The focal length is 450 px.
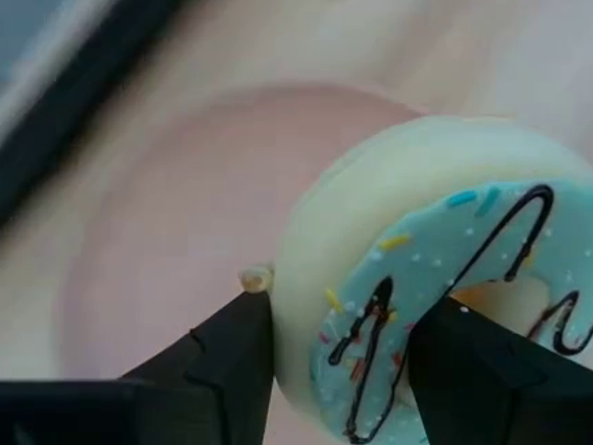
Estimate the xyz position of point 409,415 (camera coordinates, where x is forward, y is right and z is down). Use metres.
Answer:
(0.098, 0.025, 0.043)

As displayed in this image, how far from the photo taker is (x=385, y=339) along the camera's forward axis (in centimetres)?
8.6

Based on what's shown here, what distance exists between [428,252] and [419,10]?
0.476ft

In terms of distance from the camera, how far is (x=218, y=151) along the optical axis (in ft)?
0.58

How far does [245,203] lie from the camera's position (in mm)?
185

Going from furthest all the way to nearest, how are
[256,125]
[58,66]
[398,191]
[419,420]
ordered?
1. [58,66]
2. [256,125]
3. [419,420]
4. [398,191]

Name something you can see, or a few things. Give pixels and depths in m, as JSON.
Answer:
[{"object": "large cyan-iced donut", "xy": [449, 258], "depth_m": 0.082}]

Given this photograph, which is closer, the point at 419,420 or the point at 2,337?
the point at 419,420

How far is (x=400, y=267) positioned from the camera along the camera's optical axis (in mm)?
80

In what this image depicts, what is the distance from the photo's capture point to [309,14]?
0.19m

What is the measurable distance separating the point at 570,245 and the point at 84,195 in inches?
7.38

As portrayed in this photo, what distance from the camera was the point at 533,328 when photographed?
9.8cm

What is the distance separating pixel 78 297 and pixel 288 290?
126 mm

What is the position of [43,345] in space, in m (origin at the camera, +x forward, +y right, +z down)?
(0.202, -0.115, 0.056)

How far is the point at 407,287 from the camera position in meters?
0.08

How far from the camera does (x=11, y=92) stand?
20.0 cm

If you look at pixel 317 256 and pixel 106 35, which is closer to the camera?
pixel 317 256

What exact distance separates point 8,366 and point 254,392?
0.18 m
